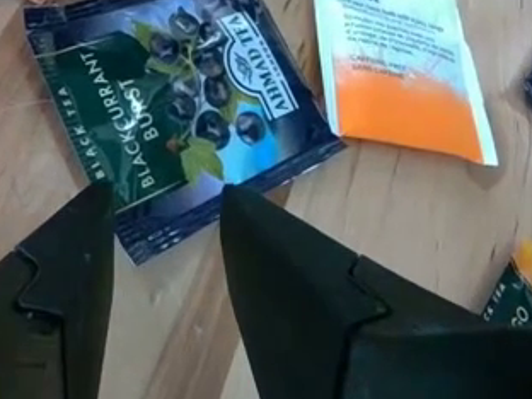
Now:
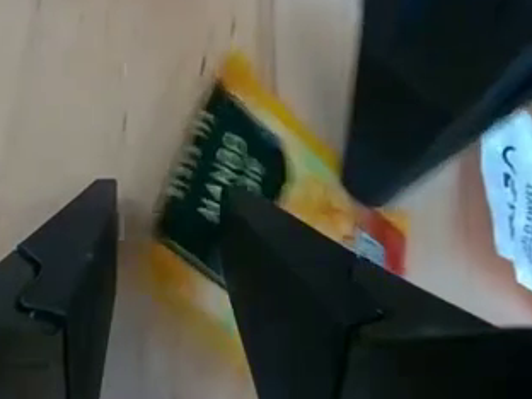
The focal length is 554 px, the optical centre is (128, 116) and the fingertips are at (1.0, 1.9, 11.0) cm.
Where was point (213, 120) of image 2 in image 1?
[504, 290]
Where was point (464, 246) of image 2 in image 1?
out of view
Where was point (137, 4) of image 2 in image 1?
[451, 199]
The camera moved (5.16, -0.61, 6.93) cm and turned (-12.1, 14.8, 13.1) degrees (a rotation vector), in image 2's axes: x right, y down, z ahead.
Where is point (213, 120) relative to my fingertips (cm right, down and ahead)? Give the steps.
Same point in image 1: (504, 290)
Lens distortion: small
With the camera's turn undone = (504, 290) rotated by (12.1, -14.8, -13.1) degrees = (329, 94)
Disparity in x = 329 - 213 = 116 px
Pixels from centre = 329 - 128 = 201 px
Depth = (focal length * move right - pixels from centre * move ahead) / disparity = (554 * 5.16 - 201 * 6.93) / 116 = (2858.64 - 1392.93) / 116 = 1465.71 / 116 = 12.6 cm
Right of the camera = (x - centre x) * depth / focal length = (213 - 128) * 12.6 / 554 = 1.9 cm
Down from the camera = (y - centre y) * depth / focal length = (120 - 116) * 12.6 / 554 = 0.1 cm
From the fingertips = (right, down, depth) - fingertips = (1.9, 0.1, 12.6) - (1.0, 1.9, 11.0) = (0.9, -1.8, 1.6) cm
Is that point where the fingertips would close? no
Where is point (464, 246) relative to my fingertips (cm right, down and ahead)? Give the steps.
Same point in image 1: out of view, so can't triangulate
Estimated depth ~ 16.3 cm
Right of the camera = (x - centre x) * depth / focal length = (464 - 128) * 16.3 / 554 = 9.9 cm
Down from the camera = (y - centre y) * depth / focal length = (246 - 116) * 16.3 / 554 = 3.8 cm
From the fingertips = (right, down, depth) - fingertips = (9.9, 3.8, 16.3) - (1.0, 1.9, 11.0) = (8.9, 1.9, 5.3) cm
Is that point where the fingertips would close? no
